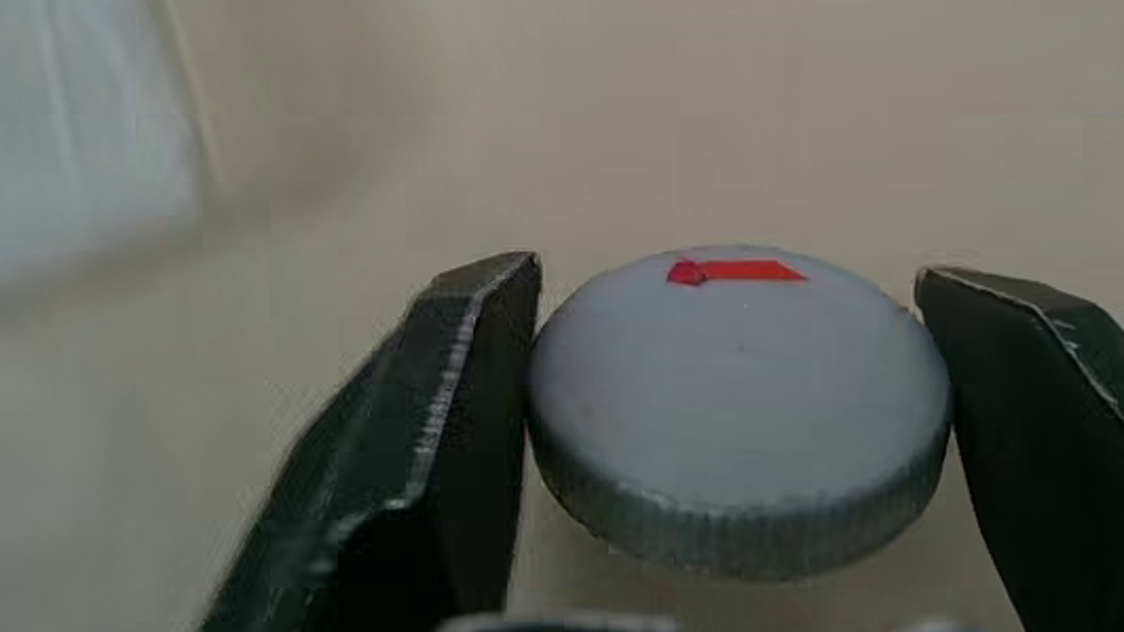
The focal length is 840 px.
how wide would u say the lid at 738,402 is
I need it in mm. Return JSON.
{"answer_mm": 42}
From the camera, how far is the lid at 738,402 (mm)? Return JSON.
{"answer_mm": 79}
